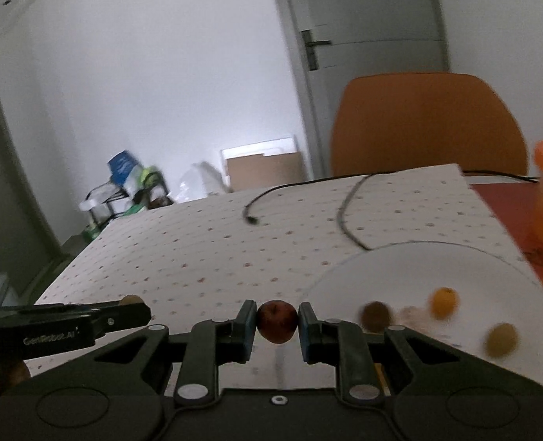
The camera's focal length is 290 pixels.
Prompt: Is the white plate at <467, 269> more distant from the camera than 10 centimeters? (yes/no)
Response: Yes.

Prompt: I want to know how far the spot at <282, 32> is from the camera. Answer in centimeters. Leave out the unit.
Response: 133.3

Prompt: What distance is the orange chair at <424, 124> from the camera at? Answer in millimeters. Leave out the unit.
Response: 580

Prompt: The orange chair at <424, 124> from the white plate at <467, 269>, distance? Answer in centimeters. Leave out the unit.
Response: 49.2

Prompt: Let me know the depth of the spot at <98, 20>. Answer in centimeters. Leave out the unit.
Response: 136.0

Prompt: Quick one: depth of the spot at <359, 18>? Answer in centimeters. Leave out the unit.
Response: 121.2

